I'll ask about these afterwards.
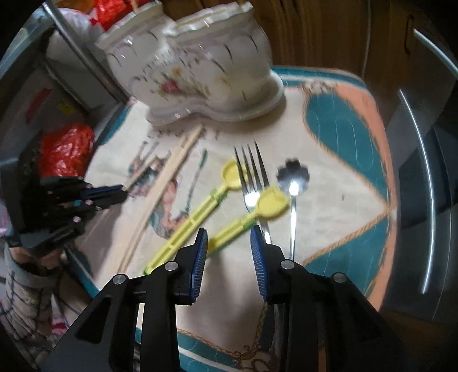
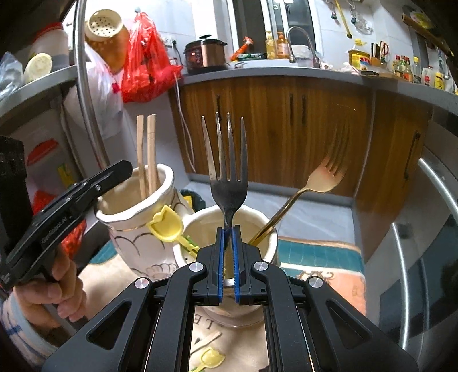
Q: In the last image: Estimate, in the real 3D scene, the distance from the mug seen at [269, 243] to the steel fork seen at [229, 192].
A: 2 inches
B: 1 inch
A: A
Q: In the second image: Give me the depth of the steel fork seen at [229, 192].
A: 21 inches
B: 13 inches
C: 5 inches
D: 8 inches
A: C
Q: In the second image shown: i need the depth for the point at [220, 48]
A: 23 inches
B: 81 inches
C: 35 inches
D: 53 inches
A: C
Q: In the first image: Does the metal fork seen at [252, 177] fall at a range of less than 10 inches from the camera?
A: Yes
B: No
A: A
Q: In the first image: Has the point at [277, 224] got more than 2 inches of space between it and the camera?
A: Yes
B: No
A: A
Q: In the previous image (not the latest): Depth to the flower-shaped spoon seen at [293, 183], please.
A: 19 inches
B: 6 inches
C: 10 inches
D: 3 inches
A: B
